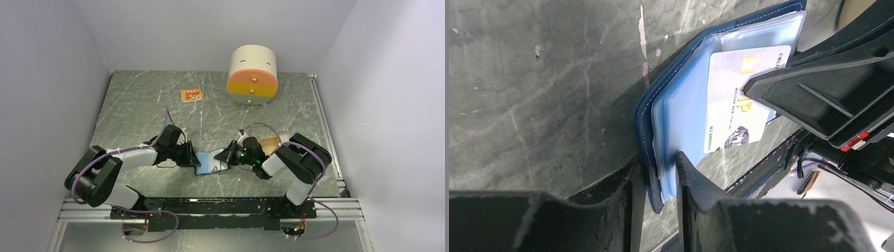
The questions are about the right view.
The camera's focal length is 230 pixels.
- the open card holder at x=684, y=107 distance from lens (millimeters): 130
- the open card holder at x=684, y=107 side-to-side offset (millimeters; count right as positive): 14
